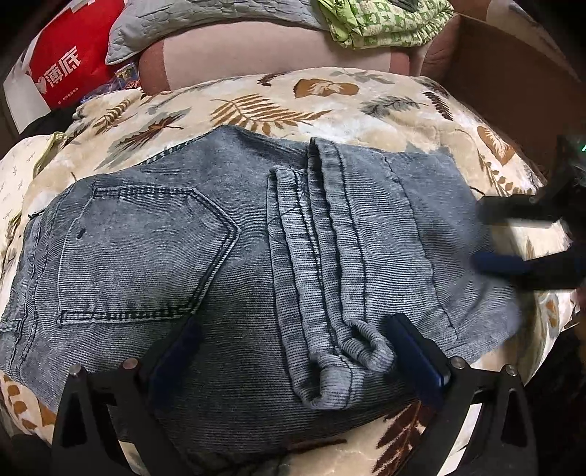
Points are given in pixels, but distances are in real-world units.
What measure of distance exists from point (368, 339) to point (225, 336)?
0.068 metres

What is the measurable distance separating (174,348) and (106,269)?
77mm

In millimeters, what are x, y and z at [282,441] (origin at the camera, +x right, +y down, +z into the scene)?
(-4, 83, 72)

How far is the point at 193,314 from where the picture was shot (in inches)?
4.14

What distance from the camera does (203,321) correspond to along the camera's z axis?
0.340ft

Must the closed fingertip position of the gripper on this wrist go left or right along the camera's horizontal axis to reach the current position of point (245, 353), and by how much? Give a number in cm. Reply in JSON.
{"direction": "left", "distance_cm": 2.2}

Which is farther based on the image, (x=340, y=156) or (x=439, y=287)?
(x=340, y=156)

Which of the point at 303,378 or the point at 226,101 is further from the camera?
the point at 226,101

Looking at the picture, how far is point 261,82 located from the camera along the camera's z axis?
0.343 meters

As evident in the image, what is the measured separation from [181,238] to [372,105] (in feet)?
1.098

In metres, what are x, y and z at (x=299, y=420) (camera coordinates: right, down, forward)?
(0.003, 0.074, 0.078)

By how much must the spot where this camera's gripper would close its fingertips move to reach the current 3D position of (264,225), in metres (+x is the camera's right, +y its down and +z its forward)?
(-0.017, -0.051, 0.010)

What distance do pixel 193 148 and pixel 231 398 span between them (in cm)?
20.2

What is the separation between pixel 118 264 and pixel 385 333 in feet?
0.507

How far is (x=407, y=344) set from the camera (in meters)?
0.080

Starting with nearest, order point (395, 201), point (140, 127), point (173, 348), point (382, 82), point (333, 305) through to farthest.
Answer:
point (173, 348)
point (333, 305)
point (395, 201)
point (140, 127)
point (382, 82)

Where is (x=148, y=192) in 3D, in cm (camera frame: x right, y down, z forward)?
(-11.0, -4.5, 14.2)

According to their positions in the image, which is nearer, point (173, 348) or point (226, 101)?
point (173, 348)

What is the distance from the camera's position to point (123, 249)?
112mm

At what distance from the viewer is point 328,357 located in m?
0.091

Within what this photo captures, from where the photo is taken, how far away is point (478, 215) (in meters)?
0.151

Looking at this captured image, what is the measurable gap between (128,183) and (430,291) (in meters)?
0.231

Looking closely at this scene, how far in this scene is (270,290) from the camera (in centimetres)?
11.6

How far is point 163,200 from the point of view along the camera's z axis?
0.470 ft

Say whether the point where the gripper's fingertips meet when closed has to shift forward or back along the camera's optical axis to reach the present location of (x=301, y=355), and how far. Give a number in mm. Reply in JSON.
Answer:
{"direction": "back", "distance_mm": 35}

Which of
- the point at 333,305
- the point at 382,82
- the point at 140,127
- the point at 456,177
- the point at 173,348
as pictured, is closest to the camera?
the point at 173,348

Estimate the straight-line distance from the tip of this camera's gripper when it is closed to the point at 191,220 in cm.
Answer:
8.7
